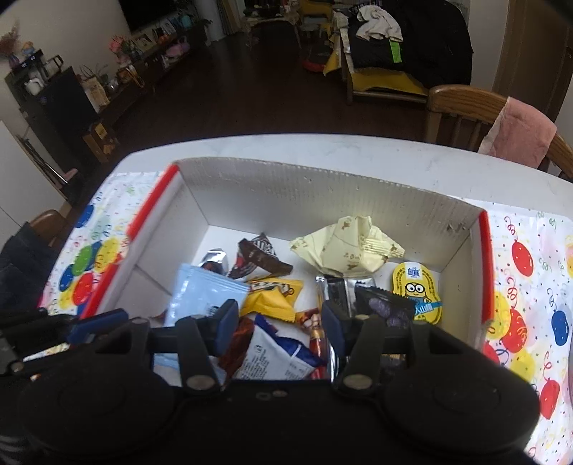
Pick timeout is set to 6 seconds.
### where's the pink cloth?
It's draped over the back of a wooden chair.

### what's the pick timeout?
6 seconds

### I want to know how far the snack box seen at (322, 185) is from the camera. [centimetres]
20.8

### Find the depth of the spot at pixel (158, 43). [centimetres]
236.9

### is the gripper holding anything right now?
Nothing that I can see

### Where along the depth axis is the spot at pixel (161, 336), counting from the camera? [centimetres]
8.5

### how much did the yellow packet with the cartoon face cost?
I can't tell its price from the photo.

### please estimate depth for the white-and-blue packet seen at (275, 353)
[centimetres]
19.4

